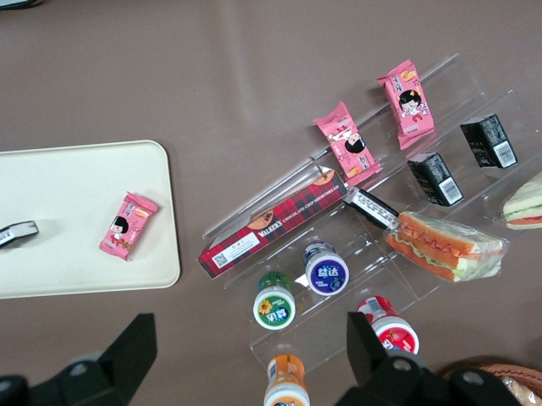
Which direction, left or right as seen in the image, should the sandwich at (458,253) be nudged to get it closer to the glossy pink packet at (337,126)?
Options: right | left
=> left
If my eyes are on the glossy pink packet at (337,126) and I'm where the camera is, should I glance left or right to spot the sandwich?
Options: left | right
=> right
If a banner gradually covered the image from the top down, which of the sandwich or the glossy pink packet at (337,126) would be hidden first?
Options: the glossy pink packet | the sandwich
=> the glossy pink packet
